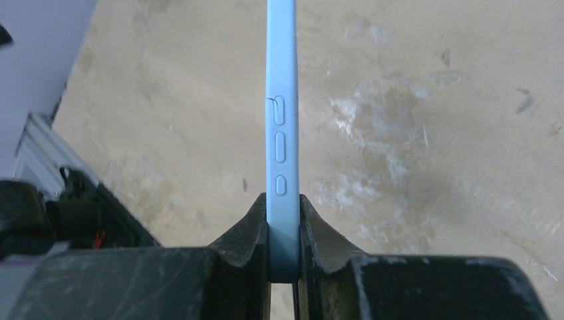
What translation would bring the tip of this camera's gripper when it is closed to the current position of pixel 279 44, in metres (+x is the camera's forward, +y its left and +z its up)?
(-0.033, 0.001, 0.074)

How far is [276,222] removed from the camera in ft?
0.333

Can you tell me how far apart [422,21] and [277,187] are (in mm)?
245

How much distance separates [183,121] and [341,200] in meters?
0.237

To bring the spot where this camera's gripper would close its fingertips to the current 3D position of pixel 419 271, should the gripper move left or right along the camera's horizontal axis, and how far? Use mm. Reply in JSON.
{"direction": "right", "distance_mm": 17}

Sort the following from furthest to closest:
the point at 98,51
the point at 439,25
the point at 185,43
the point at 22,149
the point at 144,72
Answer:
the point at 22,149
the point at 98,51
the point at 144,72
the point at 185,43
the point at 439,25

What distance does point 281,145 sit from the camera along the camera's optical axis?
10.6cm

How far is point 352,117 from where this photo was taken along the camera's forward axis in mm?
284

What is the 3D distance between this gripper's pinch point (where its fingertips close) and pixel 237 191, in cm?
20.0

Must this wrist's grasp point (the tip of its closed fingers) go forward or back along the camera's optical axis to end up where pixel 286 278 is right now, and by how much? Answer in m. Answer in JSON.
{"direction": "back", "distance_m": 0.047}

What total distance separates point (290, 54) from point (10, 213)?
393mm

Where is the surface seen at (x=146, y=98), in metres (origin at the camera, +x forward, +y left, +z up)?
(0.427, 0.209, 0.097)

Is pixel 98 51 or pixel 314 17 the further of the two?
pixel 98 51

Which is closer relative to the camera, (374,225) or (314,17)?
(374,225)

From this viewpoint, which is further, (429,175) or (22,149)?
(22,149)

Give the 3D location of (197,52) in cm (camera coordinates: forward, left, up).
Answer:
(38.6, 12.0, 14.9)

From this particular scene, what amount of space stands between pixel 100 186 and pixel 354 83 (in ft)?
1.377

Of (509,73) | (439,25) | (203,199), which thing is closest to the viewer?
(509,73)

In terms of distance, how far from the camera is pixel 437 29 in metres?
0.255

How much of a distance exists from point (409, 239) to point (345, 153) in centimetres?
9.7

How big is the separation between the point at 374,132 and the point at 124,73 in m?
0.405

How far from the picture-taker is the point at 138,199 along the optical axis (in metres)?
0.418

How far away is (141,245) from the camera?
1.313 ft

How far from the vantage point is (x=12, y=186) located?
344 mm

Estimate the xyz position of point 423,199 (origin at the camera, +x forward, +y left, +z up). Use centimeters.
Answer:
(25.0, -11.9, -3.0)

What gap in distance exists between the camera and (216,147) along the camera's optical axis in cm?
35.9

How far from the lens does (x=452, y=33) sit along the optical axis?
0.818 feet
